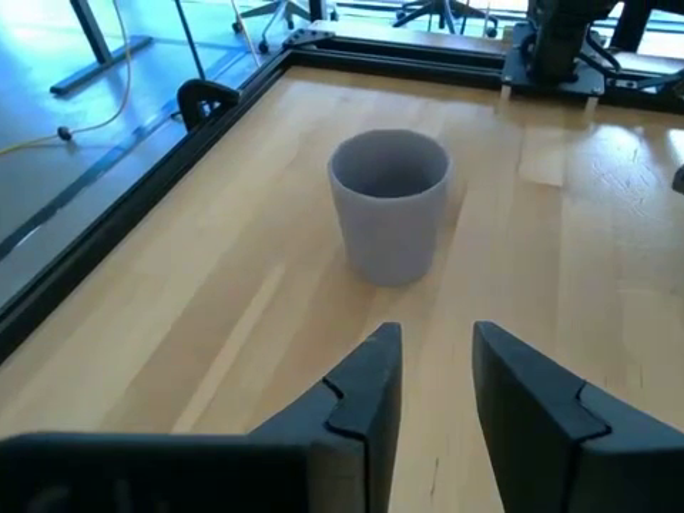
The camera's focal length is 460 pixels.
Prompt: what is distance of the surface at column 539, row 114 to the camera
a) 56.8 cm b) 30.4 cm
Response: a)

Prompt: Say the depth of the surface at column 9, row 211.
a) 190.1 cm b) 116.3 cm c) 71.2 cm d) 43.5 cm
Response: a)

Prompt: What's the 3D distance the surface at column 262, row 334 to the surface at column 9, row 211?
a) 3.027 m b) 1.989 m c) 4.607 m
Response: b)

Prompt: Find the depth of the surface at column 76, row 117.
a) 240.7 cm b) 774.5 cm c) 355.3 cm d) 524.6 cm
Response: a)

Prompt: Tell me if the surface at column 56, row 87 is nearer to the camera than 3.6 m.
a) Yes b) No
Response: a)

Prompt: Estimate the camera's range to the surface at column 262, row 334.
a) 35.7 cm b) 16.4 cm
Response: a)

